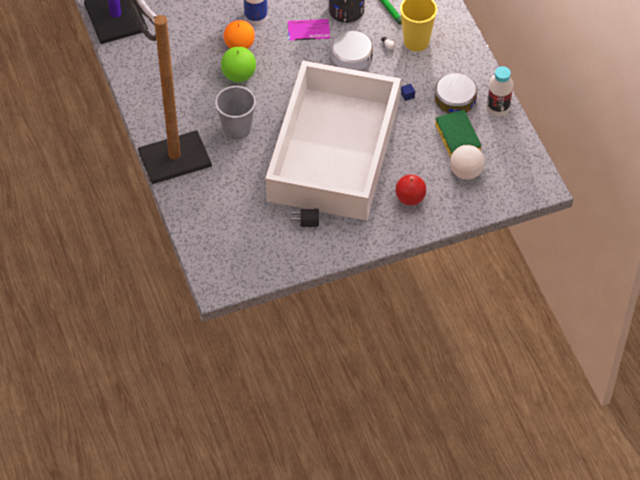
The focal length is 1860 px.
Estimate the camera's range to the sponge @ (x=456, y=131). Looks like 3.67 meters.
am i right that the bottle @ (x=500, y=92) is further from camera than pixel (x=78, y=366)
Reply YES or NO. NO.
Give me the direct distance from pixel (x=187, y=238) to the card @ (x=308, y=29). About 0.57 meters.
